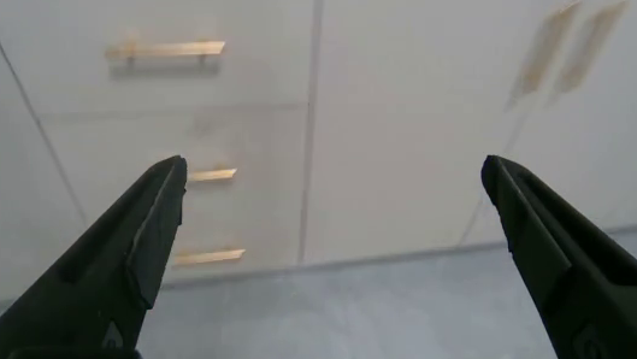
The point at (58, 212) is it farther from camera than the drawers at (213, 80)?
Yes.

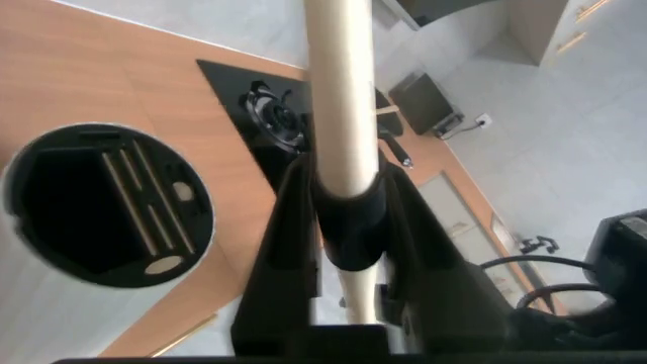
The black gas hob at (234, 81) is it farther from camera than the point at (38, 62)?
Yes.

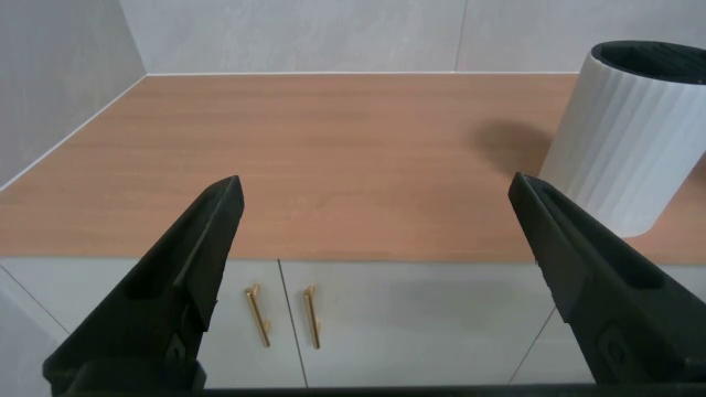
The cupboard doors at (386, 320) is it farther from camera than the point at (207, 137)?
No.

